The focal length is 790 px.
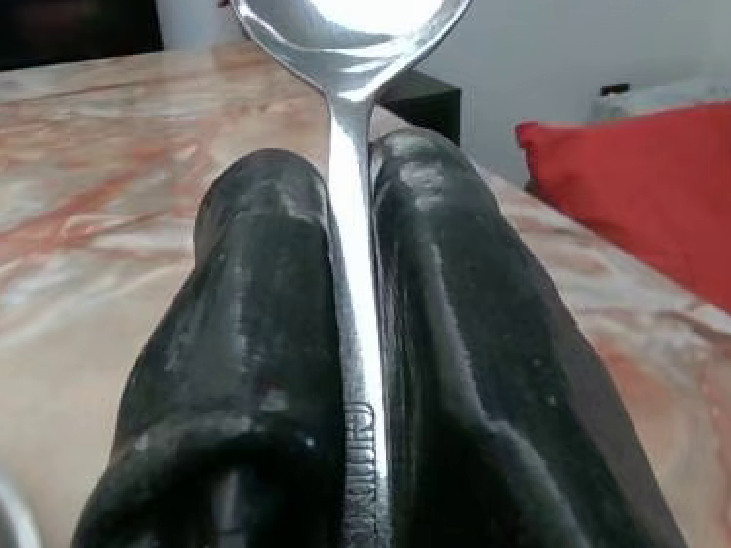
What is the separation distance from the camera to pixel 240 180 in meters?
0.09

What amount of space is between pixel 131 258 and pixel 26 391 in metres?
0.12

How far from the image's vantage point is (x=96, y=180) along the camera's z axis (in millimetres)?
515

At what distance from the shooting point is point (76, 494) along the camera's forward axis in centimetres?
25.2

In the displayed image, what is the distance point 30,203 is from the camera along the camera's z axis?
482 mm

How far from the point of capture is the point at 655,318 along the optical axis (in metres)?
0.35

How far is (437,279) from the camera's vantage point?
70mm

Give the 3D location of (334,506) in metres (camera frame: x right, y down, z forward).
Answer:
(-0.003, 0.021, 0.070)

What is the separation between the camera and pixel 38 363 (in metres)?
0.32

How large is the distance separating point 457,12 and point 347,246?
46mm

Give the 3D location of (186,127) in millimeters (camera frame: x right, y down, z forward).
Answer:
(-145, -118, 622)

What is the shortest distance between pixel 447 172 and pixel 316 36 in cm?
4.1

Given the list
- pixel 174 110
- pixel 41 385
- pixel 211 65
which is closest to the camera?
pixel 41 385

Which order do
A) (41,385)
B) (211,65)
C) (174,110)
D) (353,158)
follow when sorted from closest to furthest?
(353,158) < (41,385) < (174,110) < (211,65)

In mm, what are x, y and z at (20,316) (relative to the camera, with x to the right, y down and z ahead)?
(-162, 20, 358)

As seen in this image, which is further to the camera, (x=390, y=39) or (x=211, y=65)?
(x=211, y=65)

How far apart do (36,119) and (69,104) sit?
51mm

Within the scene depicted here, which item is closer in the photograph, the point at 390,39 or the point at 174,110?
the point at 390,39

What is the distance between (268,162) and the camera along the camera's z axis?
93 mm

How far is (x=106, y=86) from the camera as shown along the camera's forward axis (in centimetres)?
76.3

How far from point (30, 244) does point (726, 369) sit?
0.35m

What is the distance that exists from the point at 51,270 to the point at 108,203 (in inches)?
3.53

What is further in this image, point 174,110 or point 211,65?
point 211,65
